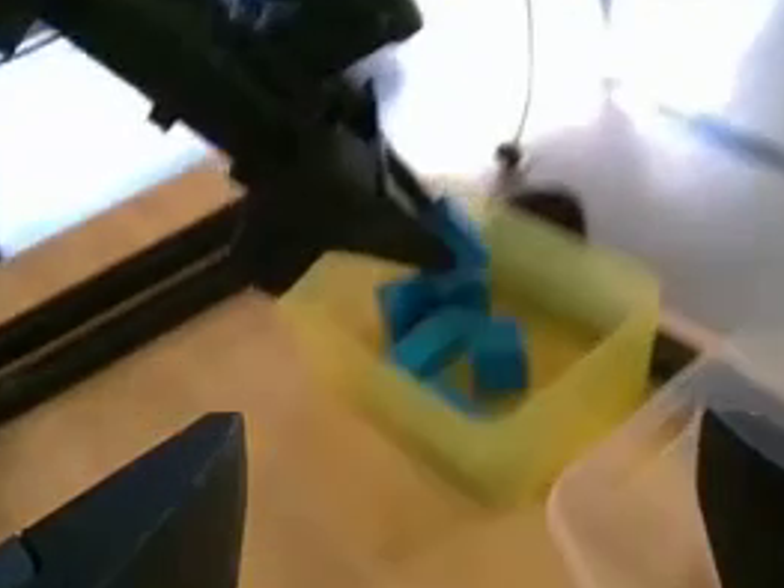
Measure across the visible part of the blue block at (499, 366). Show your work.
Actual span ~ 4.0 cm
Endpoints: (494, 320), (502, 394)
Span in the image = sqrt((502 - 494)**2 + (394 - 320)**2) = 74 px
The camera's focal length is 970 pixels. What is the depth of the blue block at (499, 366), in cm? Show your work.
Depth = focal length * actual span / span in the image = 970 * 4.0 / 74 = 52.4 cm
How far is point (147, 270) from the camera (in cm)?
66.2
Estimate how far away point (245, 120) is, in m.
0.412
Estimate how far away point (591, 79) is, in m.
2.672
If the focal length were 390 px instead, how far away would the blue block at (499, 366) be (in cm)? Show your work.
Depth = focal length * actual span / span in the image = 390 * 4.0 / 74 = 21.1 cm
